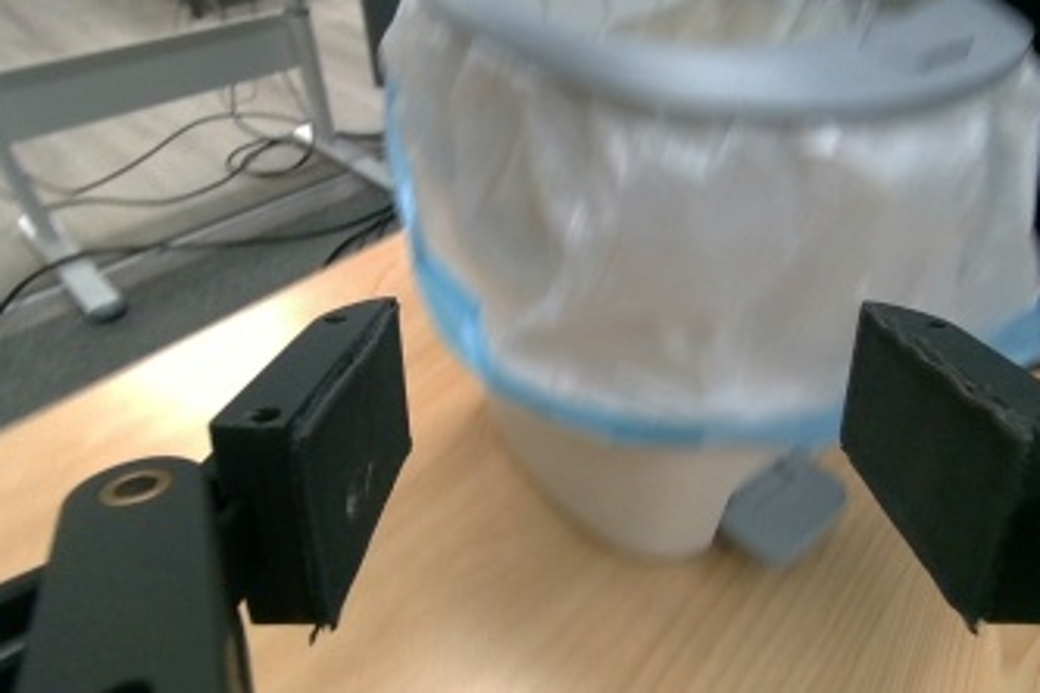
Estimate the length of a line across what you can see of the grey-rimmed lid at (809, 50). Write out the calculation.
Real size ≈ 16.7 cm
Edge pixels: (507, 49), (1025, 52)
Size in the image = √((1025 - 507)² + (52 - 49)²) = 518 px
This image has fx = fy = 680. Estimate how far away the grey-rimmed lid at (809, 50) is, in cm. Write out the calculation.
Distance = focal length × real size / size in the image = 680 × 16.7 / 518 = 21.9 cm
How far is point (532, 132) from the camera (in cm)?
20.1
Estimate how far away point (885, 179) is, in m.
0.184
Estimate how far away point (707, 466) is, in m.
0.294
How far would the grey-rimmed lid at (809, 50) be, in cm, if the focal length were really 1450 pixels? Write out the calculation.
Distance = focal length × real size / size in the image = 1450 × 16.7 / 518 = 46.7 cm
